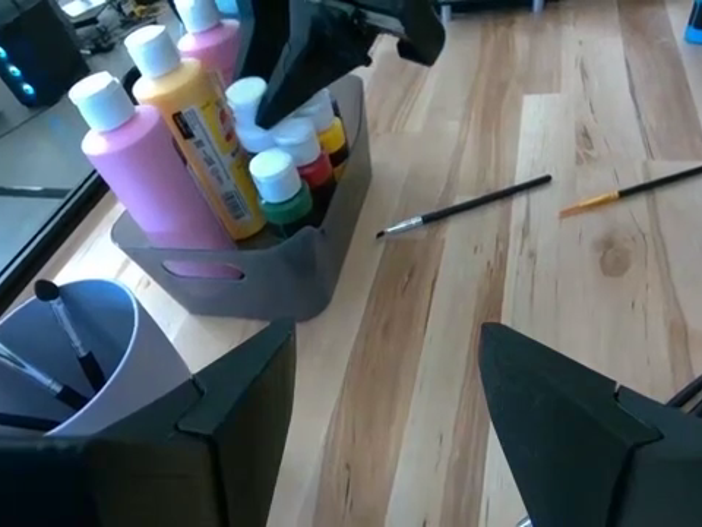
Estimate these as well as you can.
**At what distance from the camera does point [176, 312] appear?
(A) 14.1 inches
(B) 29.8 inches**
(A)

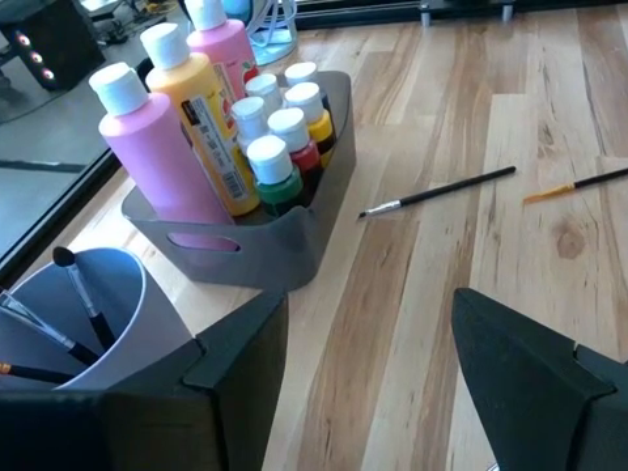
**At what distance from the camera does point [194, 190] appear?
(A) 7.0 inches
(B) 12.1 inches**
(B)

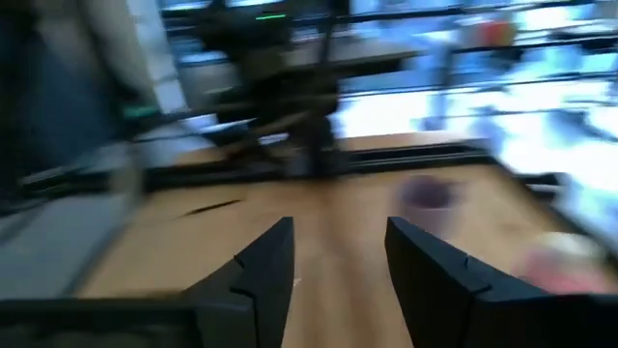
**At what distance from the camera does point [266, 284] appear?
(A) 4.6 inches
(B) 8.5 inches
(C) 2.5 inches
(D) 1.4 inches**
(C)

